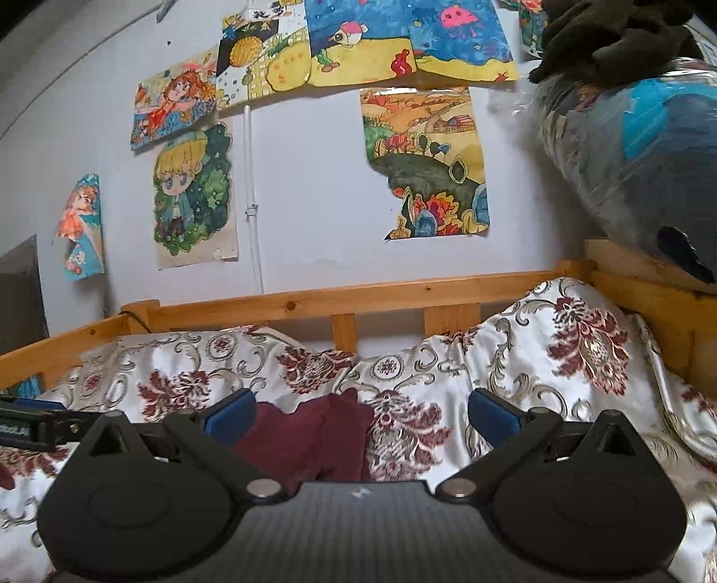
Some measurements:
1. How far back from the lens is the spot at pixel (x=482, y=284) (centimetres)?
Roughly 62.9 centimetres.
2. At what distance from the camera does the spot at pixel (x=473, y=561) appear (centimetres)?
Looks like 3.7 centimetres.
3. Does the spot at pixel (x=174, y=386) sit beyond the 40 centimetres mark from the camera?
Yep.
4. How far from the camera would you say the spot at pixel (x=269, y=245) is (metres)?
Around 0.723 metres.
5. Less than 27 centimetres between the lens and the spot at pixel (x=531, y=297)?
Nope.
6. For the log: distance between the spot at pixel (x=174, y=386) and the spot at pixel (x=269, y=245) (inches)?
Best guess: 14.7 inches.
